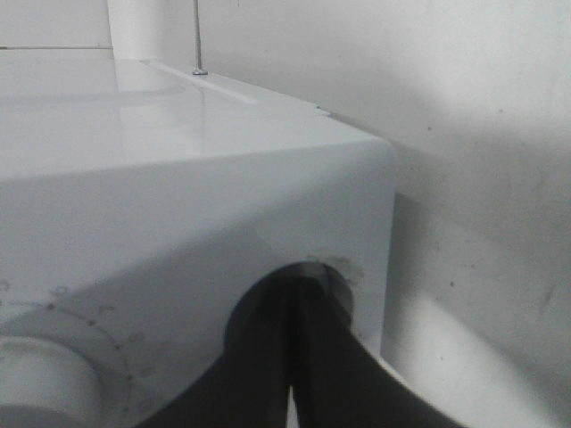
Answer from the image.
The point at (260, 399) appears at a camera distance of 0.07m.
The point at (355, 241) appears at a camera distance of 0.11m.
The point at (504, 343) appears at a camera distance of 0.11m.
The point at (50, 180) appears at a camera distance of 0.08m.
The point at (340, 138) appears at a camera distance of 0.10m.
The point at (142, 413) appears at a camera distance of 0.10m.
